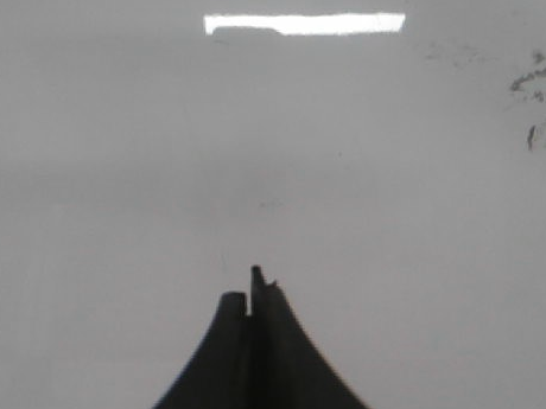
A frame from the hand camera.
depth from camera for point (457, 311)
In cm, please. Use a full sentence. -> The distance between the lens and point (457, 311) is 37.2 centimetres.
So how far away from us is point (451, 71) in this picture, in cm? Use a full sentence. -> The picture puts point (451, 71) at a depth of 33.5 centimetres.
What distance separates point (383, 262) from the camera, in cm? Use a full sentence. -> Point (383, 262) appears at a camera distance of 36.4 centimetres.
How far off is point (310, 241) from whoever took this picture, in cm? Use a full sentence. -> The camera sees point (310, 241) at a depth of 36.0 centimetres.
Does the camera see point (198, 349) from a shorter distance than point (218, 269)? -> Yes
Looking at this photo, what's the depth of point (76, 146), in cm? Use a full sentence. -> The range from the camera to point (76, 146) is 34.2 centimetres.
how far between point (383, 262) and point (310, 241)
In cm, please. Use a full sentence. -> The straight-line distance between point (383, 262) and point (310, 241) is 4.7 centimetres.
